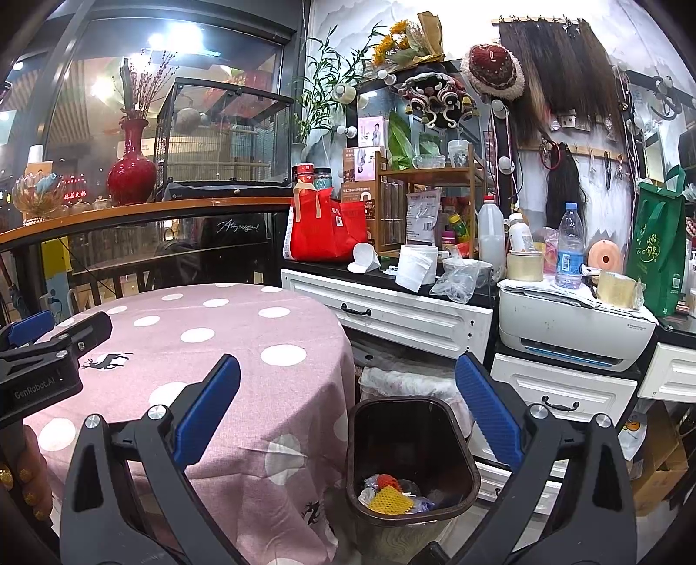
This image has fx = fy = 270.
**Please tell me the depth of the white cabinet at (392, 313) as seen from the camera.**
Somewhere near 73.7 cm.

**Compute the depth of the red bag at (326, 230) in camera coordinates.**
90.9 cm, roughly.

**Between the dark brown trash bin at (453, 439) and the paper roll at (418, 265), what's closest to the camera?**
The dark brown trash bin, by the look of it.

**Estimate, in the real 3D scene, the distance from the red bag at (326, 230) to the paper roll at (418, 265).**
It's about 37.8 cm.

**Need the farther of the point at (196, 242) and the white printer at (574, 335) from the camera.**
It's the point at (196, 242).

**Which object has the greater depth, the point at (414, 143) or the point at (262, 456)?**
The point at (414, 143) is the more distant one.

